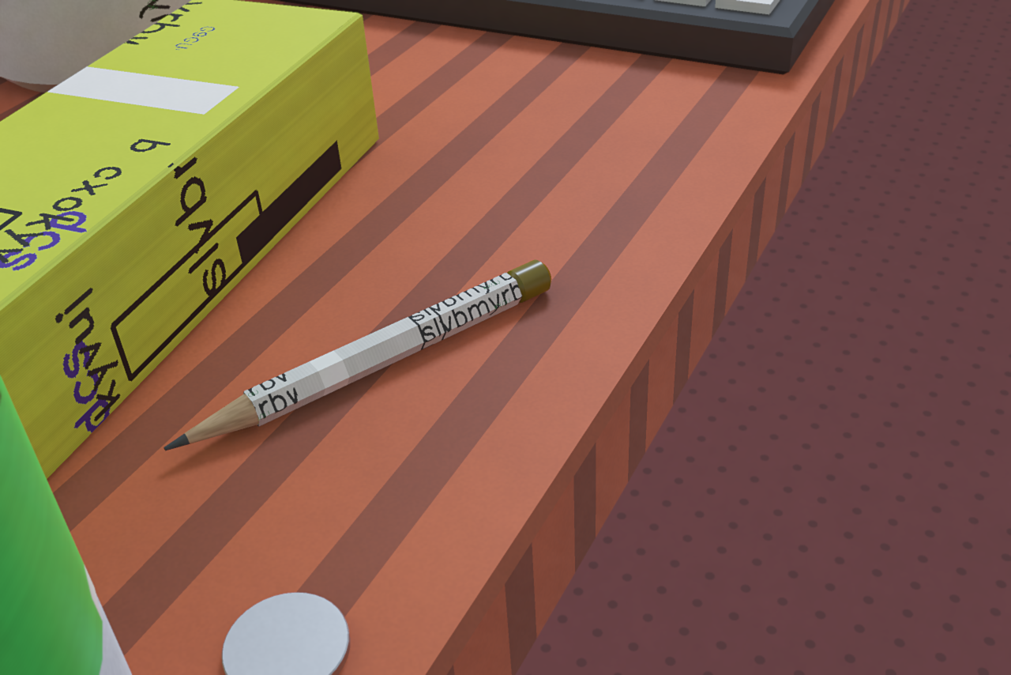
the pencil near (372, 352) camera depth: 20.7 centimeters
extra camera distance the surface at (885, 24) compared to the surface at (513, 297): 15.6 centimeters
further back: the surface at (358, 66) or the surface at (843, 510): the surface at (843, 510)
the surface at (749, 25) depth (from camera): 30.3 centimeters
viewer distance to the surface at (516, 375): 20.8 centimeters
